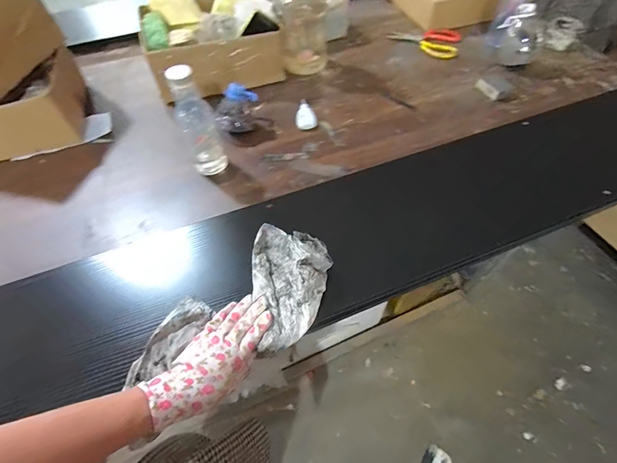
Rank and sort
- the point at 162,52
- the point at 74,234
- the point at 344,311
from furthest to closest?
the point at 162,52 > the point at 74,234 > the point at 344,311

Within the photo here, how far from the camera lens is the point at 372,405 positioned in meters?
1.194

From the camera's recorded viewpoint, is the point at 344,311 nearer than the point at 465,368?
Yes

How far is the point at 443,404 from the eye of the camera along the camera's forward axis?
1154 mm

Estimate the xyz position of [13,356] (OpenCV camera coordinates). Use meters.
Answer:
(-0.423, 0.179, 0.477)

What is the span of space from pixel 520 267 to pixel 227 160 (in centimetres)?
133.6

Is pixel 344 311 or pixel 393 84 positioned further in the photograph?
pixel 393 84

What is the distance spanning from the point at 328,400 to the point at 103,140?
1.072 m

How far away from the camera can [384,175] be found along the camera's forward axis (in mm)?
652

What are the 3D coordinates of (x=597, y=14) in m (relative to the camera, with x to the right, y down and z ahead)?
(1.430, -1.074, 1.647)

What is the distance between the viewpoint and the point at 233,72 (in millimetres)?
799

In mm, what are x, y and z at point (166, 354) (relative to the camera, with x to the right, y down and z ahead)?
(-193, 168, 452)

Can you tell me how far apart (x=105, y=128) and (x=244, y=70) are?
34.9cm

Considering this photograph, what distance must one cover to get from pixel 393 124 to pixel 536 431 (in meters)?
1.129

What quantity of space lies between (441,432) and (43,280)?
3.962 feet

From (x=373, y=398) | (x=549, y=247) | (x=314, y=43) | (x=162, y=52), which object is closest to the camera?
(x=162, y=52)

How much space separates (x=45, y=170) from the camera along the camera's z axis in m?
0.733

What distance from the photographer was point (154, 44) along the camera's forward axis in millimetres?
758

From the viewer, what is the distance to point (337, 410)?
3.903 ft

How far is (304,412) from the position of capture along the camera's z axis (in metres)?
1.176

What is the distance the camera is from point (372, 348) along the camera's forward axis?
1.260m

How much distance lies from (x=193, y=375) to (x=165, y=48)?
68.2cm

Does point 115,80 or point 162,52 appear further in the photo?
point 115,80
